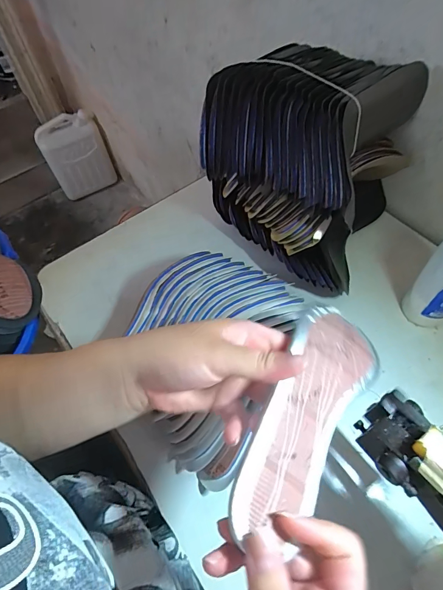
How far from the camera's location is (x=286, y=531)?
202mm

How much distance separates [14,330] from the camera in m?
0.51

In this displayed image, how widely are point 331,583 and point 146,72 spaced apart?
1101mm

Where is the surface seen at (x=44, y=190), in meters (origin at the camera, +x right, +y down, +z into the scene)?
(-0.878, -0.520, 1.770)

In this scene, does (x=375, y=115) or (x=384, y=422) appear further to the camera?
(x=375, y=115)

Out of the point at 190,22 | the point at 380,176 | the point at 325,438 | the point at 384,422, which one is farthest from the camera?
the point at 190,22

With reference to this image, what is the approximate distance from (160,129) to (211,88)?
0.81 m

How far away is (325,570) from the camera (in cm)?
19.7

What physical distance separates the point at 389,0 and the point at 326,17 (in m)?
0.10

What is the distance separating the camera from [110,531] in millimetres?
279

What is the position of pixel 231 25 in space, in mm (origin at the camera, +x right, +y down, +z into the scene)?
(18, -475, 630)

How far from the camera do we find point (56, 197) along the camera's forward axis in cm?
181.4

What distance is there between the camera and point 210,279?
448 mm

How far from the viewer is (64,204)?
5.746 feet

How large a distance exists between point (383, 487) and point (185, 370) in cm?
29.2

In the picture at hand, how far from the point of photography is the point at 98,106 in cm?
146.2

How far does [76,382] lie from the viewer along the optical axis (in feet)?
0.88

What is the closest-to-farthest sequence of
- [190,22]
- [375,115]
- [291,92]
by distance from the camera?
[291,92] → [375,115] → [190,22]

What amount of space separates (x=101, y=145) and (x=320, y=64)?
4.620ft

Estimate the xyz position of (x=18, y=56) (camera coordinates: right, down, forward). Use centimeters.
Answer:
(-90.4, -106.1, 159.3)

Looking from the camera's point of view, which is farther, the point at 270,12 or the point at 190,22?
the point at 190,22

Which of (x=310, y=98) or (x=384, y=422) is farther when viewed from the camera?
(x=310, y=98)

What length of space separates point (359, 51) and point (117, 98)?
987 millimetres
